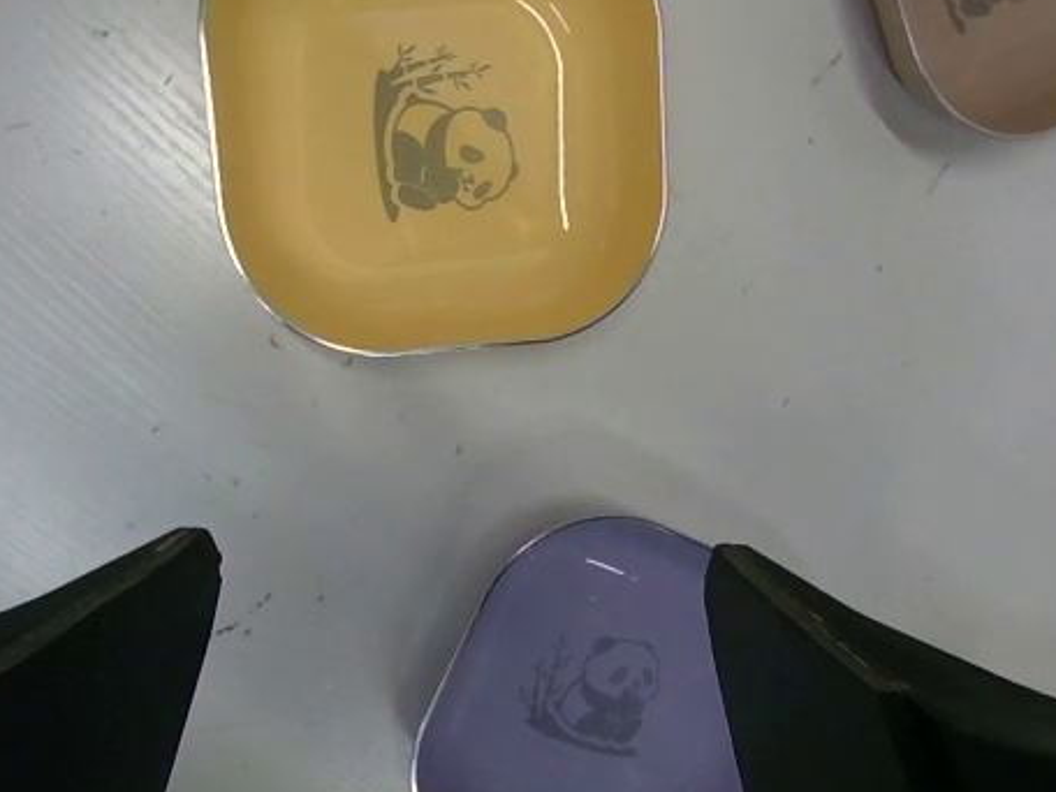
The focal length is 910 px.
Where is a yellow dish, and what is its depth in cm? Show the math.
Position in the image: (434, 61)
Endpoints: (212, 126), (661, 109)
Apparent span = sqrt((661 - 212)**2 + (126 - 109)**2) = 449 px
Actual span ~ 14.1 cm
Distance = focal length * actual span / apparent span = 910 * 14.1 / 449 = 28.6 cm
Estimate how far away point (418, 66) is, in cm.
30.5
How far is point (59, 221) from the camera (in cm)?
29.1
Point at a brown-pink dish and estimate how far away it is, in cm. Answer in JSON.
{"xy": [1031, 3], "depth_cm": 35.1}
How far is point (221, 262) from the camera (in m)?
0.304
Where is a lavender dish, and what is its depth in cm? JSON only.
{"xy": [573, 770], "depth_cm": 36.3}
